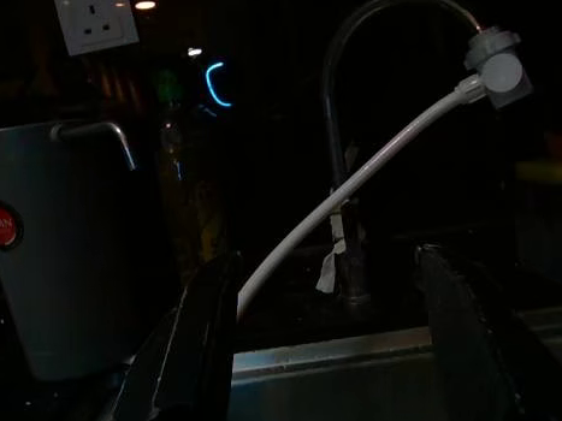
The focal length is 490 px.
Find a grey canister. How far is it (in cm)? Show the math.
Pixel: (48, 193)
Edge pixels: (35, 124), (111, 365)
Apparent size = √((111 − 35)² + (365 − 124)²) = 253 px
Actual size ≈ 24.2 cm
Depth = focal length × actual size ÷ apparent size = 490 × 24.2 ÷ 253 = 46.9 cm
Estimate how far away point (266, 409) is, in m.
0.468
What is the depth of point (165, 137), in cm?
49.2
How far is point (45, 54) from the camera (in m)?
0.563
